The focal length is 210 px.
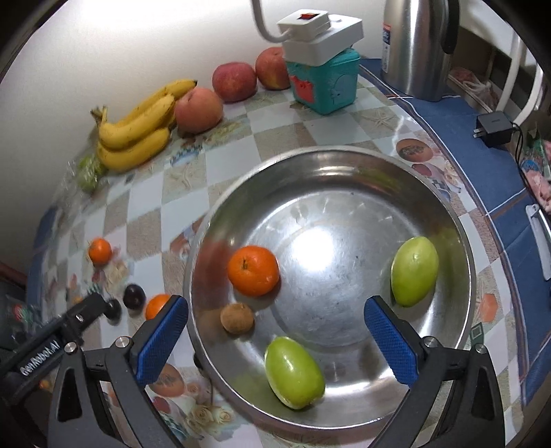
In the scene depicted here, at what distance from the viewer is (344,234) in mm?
178

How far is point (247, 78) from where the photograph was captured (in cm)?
26.0

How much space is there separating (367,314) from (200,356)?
0.119m

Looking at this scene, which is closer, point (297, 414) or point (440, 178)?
point (297, 414)

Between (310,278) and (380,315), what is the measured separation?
85 mm

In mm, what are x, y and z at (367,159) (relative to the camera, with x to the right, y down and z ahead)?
(84, -70, 169)

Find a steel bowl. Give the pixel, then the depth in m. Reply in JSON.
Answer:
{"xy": [455, 227], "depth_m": 0.127}

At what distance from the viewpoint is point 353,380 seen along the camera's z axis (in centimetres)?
13.0

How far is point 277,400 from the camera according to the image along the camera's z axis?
4.78 inches

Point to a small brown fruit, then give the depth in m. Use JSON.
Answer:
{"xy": [237, 318], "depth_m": 0.147}

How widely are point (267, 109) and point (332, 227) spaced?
20.7 cm

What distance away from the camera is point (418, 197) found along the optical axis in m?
0.153

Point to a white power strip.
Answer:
(322, 48)

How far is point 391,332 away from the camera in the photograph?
0.075 meters

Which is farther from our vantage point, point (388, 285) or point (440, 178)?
point (440, 178)

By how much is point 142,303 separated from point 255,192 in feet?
0.546

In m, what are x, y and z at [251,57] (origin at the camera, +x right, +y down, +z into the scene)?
(-0.043, -0.336, 0.289)

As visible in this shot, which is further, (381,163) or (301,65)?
(301,65)

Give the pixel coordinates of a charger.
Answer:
(494,129)

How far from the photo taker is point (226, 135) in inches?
10.23

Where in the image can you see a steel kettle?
(417, 45)

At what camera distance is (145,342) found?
0.065 m
